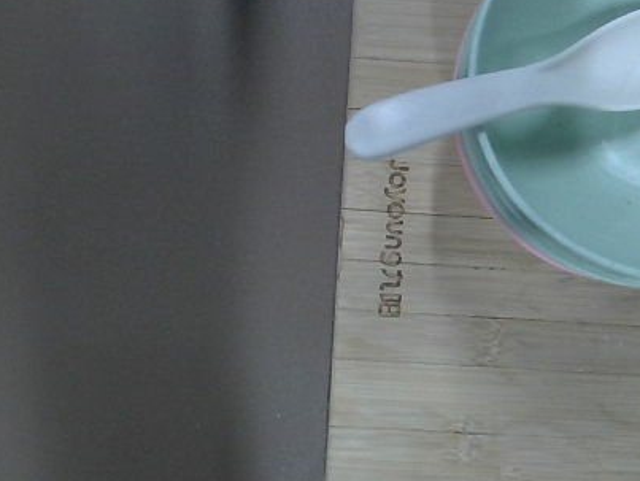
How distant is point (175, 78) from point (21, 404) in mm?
165

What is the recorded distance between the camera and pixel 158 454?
0.343 m

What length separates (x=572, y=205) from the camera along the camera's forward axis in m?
0.264

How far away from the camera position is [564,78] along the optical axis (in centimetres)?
24.9

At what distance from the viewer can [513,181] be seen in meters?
0.253

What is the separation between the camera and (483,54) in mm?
244

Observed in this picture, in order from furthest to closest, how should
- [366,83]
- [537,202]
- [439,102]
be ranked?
[366,83]
[537,202]
[439,102]

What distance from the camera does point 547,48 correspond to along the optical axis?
27.2 centimetres

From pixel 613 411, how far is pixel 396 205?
0.138 m

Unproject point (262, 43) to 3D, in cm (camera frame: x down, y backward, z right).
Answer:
(-9.0, -33.7, -2.6)

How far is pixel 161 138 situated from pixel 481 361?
178 millimetres

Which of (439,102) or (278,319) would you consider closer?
(439,102)

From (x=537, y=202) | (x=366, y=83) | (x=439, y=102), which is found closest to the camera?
(x=439, y=102)

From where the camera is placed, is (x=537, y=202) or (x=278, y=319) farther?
(x=278, y=319)

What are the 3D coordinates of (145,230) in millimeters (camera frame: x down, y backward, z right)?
(-4, -340, -80)

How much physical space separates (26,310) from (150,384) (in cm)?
6.6

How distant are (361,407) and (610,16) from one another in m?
0.195

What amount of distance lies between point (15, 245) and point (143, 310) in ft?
0.215

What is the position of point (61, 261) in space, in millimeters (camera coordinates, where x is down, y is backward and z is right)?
(9, -341, -118)

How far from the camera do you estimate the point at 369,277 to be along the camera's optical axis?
1.087ft

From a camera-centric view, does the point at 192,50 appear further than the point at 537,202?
Yes

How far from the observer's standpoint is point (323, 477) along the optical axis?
342mm

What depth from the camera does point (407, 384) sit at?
33.3 cm
